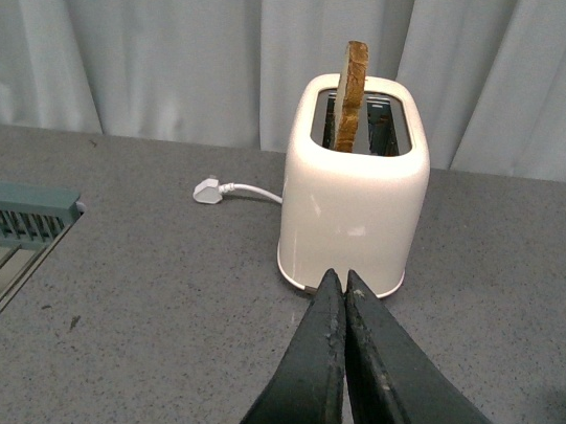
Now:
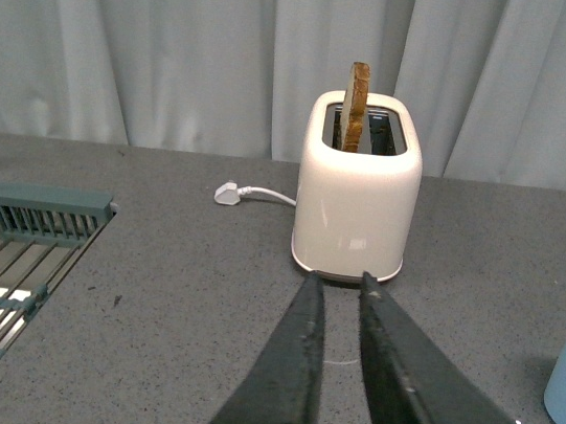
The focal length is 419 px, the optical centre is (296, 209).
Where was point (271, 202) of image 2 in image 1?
[257, 200]
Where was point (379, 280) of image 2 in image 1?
[376, 292]
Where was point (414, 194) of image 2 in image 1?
[419, 201]
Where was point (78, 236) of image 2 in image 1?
[44, 237]
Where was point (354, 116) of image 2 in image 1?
[348, 108]
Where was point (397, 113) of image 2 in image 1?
[400, 101]
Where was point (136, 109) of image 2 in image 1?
[109, 94]
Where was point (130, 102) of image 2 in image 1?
[102, 85]
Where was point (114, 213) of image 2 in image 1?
[81, 212]
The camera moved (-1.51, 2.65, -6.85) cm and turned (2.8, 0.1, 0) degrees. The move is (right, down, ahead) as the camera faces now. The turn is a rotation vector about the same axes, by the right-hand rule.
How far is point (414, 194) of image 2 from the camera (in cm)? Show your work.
Match in image 1: (419, 201)
Lens distortion: small
With the camera's turn undone = (419, 201) rotated by (-2.8, -0.1, 0) degrees = (418, 221)
Parallax in y = 221 - 194 = 27 px
Pixels from centre = 221 - 209 = 12 px
Depth = (focal length × move down - pixels from centre × move ahead) / parallax = (419 × 2.65 - 12 × (-6.85)) / 27 = (1110.35 - (-82.2)) / 27 = 1192.55 / 27 = 44.2 cm
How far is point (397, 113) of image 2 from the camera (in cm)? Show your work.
Match in image 1: (400, 101)
Lens distortion: small
With the camera's turn undone = (400, 101) rotated by (-2.8, -0.1, 0) degrees = (398, 123)
Parallax in y = 123 - 113 = 10 px
Pixels from centre = 123 - 209 = -86 px
Depth = (focal length × move down - pixels from centre × move ahead) / parallax = (419 × 2.65 - (-86) × (-6.85)) / 10 = (1110.35 - 589.1) / 10 = 521.25 / 10 = 52.1 cm
